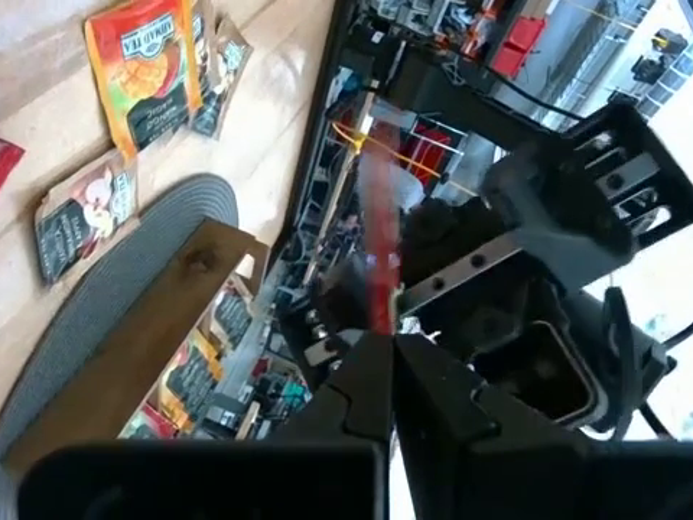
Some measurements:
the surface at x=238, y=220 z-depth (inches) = 21.8
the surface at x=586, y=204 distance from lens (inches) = 7.1
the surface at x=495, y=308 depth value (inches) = 8.7
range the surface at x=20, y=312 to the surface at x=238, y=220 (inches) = 13.0
